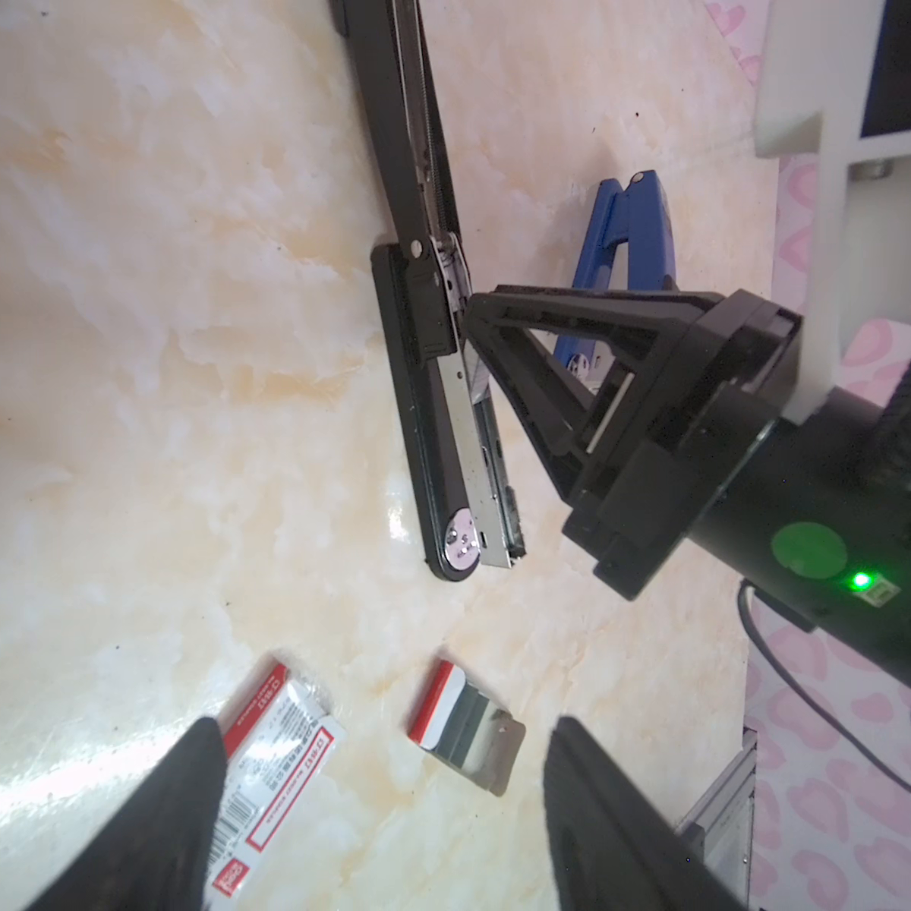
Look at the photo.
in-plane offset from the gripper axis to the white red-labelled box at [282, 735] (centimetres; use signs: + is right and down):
(-3.5, 8.2)
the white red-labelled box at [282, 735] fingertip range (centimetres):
10.9
